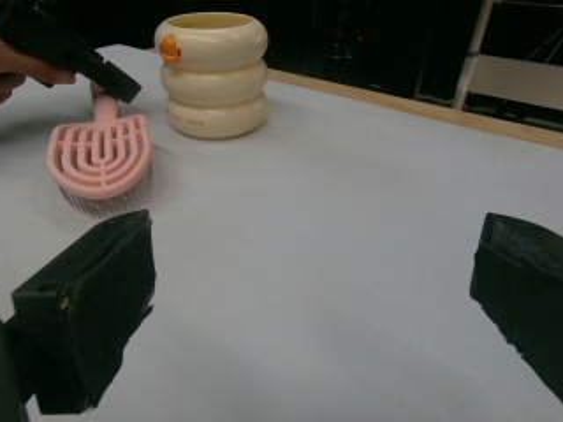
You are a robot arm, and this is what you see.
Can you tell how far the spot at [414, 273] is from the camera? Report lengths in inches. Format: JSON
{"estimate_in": 9.1}

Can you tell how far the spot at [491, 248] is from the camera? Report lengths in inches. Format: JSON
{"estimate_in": 3.3}

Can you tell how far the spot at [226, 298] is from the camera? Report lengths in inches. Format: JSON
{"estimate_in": 8.4}

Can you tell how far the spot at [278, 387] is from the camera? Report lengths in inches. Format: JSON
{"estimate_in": 6.8}

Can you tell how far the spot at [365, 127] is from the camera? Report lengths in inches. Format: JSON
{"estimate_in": 15.6}

